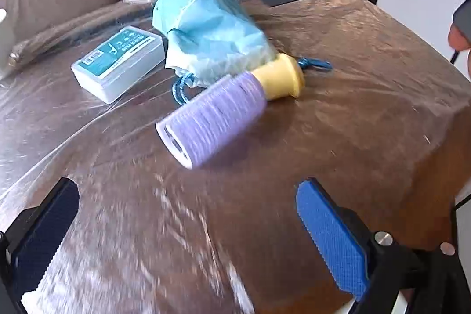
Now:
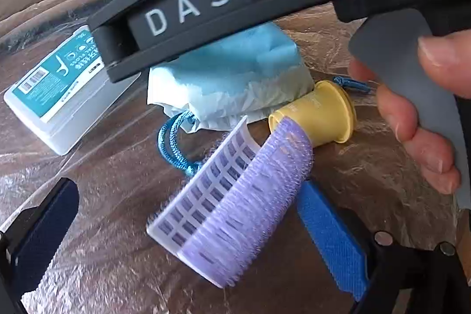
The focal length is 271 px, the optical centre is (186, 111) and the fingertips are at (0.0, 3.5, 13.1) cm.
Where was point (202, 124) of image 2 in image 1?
[199, 82]
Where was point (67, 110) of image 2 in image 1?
[116, 72]
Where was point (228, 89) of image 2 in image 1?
[214, 57]
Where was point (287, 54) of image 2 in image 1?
[255, 38]
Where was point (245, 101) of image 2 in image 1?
[225, 65]
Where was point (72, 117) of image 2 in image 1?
[119, 77]
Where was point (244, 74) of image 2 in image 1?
[225, 49]
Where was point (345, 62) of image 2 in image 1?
[315, 49]
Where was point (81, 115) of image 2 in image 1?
[125, 76]
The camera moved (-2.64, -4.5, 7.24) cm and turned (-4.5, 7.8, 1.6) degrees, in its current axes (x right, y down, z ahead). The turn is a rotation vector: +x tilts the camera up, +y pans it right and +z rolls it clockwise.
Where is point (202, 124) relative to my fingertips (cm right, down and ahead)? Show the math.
Same point in image 1: (199, 82)
Lens distortion: small
Corrected for the turn = (199, 82) rotated by (4.5, -7.8, -1.6) degrees = (161, 60)
Disparity in y = 60 - 124 = -64 px
Pixels from centre = 60 - 111 = -51 px
Depth = (focal length * move down - pixels from centre * move ahead) / disparity = (271 * (-4.5) - (-51) * 7.24) / (-64) = (-1219.5 - (-369.24)) / (-64) = -850.26 / (-64) = 13.3 cm
Right of the camera = (x - centre x) * depth / focal length = (202 - 186) * 13.3 / 271 = 0.8 cm
Down from the camera = (y - centre y) * depth / focal length = (124 - 111) * 13.3 / 271 = 0.6 cm
Offset = (right, down, depth) - fingertips = (0.8, 0.6, 13.3) - (0.0, 3.5, 13.1) = (0.8, -2.9, 0.2) cm
Is that point where the fingertips would close? no
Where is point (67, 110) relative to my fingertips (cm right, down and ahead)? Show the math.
Same point in image 1: (116, 72)
Lens distortion: small
Corrected for the turn = (116, 72) rotated by (4.5, -7.8, -1.6) degrees = (72, 50)
Disparity in y = 50 - 110 = -60 px
Pixels from centre = 50 - 111 = -61 px
Depth = (focal length * move down - pixels from centre * move ahead) / disparity = (271 * (-4.5) - (-61) * 7.24) / (-60) = (-1219.5 - (-441.64)) / (-60) = -777.86 / (-60) = 13.0 cm
Right of the camera ≈ -6.1 cm
Down from the camera ≈ -0.1 cm
Offset = (right, down, depth) - fingertips = (-6.1, -0.1, 13.0) - (0.0, 3.5, 13.1) = (-6.1, -3.6, -0.1) cm
Is that point where the fingertips would close? no
